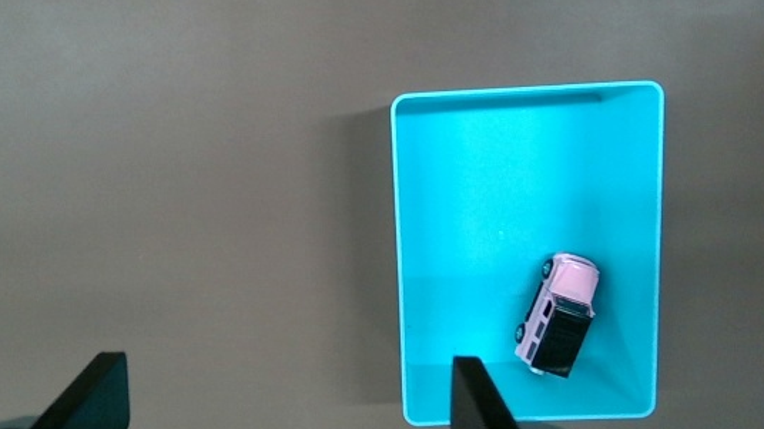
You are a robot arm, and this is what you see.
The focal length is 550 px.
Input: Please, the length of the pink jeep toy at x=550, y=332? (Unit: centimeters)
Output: 11.9
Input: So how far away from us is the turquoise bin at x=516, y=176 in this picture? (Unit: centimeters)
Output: 55.0
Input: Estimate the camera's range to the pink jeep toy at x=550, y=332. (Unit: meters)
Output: 0.521
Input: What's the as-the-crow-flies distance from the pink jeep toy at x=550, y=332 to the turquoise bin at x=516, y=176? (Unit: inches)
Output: 6.0
